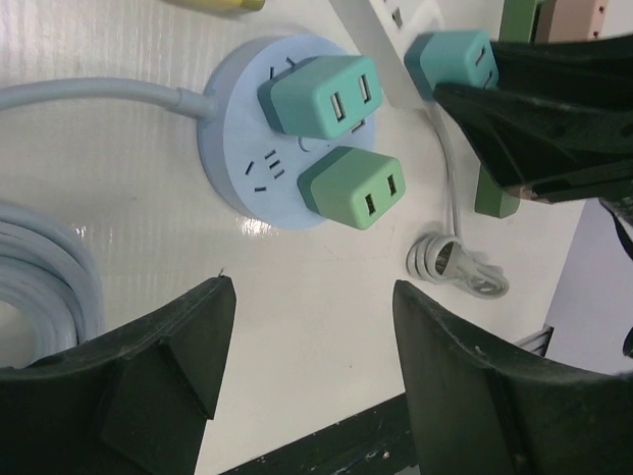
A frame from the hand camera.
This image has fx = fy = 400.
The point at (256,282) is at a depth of 269 millimetres.
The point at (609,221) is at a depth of 675 millimetres.
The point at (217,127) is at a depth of 196 millimetres.
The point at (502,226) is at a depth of 487 millimetres.
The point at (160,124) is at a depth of 201 millimetres.
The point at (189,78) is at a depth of 203 millimetres.
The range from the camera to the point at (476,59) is 229 millimetres.
